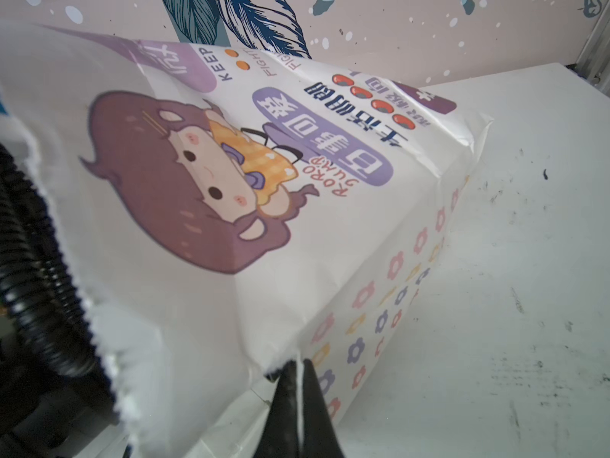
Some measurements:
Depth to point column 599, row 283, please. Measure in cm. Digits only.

22.1

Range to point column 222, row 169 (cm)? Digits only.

12.0

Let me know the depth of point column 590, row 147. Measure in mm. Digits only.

307

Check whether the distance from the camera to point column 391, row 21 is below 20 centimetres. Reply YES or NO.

NO

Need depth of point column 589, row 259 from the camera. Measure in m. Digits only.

0.233

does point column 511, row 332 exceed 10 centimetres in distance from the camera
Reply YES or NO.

YES

